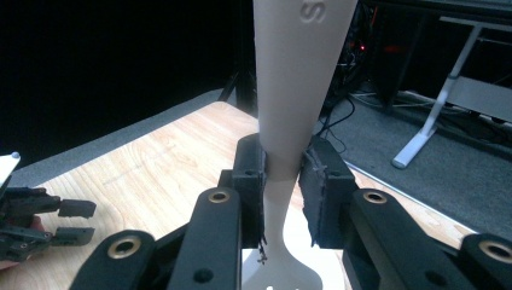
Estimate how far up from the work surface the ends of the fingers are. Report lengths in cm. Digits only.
26.7
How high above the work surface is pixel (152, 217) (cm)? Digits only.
0.0
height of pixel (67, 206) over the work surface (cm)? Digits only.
5.0
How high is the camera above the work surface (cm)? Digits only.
34.1
